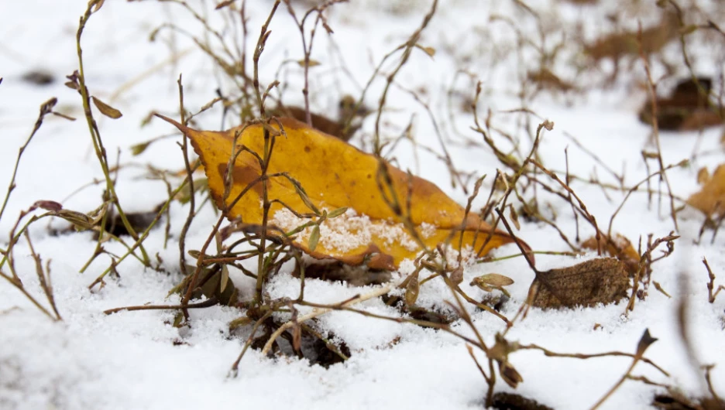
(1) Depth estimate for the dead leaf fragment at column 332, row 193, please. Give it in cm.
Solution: The dead leaf fragment at column 332, row 193 sits 15.1cm from the camera.
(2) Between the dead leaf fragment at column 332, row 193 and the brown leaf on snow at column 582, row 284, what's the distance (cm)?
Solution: Measured in 3D, the distance from the dead leaf fragment at column 332, row 193 to the brown leaf on snow at column 582, row 284 is 5.6cm.
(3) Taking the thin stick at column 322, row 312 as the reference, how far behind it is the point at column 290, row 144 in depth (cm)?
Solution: The front-to-back separation from the thin stick at column 322, row 312 back to the point at column 290, row 144 is 2.1cm.
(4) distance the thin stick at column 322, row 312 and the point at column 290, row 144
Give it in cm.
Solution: From the thin stick at column 322, row 312 to the point at column 290, row 144 it is 4.0cm.
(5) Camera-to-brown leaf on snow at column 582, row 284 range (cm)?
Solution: From the lens, the brown leaf on snow at column 582, row 284 is about 14.2cm away.
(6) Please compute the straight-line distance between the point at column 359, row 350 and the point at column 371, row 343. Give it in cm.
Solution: Taking depth into account, the point at column 359, row 350 and the point at column 371, row 343 are 0.3cm apart.
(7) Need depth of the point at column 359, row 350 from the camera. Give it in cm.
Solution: The estimated depth of the point at column 359, row 350 from the camera is 13.3cm.
